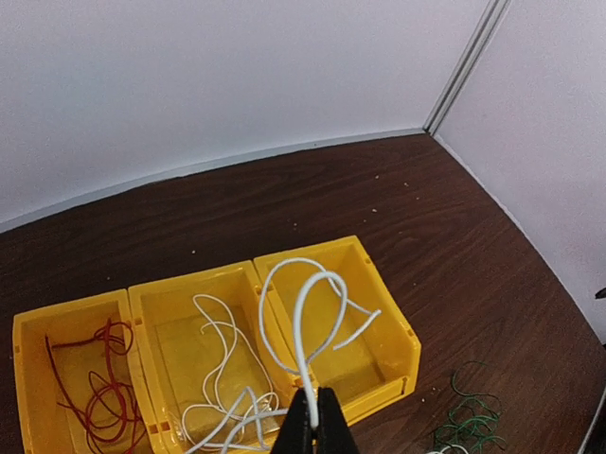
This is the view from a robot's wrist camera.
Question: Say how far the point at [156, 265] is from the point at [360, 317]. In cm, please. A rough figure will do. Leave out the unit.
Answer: 25

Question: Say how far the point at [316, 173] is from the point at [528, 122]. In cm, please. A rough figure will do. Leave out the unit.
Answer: 48

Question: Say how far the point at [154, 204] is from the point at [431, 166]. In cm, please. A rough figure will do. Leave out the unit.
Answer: 53

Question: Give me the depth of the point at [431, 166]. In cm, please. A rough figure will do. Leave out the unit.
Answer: 63

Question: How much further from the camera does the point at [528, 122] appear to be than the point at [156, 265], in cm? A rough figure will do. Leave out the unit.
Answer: 20

